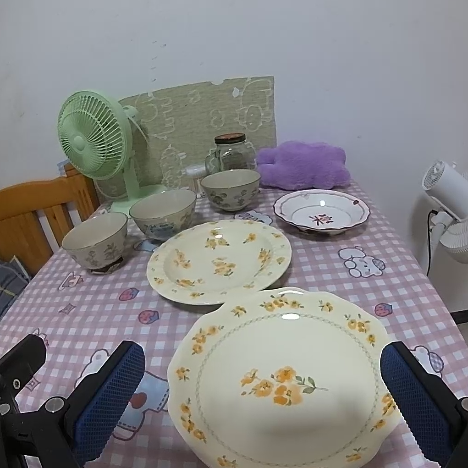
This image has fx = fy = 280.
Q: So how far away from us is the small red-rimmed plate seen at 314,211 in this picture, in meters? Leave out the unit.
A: 0.548
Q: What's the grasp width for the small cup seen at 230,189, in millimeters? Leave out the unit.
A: 102
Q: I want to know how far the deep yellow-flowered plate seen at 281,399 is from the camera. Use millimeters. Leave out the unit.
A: 239
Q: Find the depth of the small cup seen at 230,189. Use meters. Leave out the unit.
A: 0.510
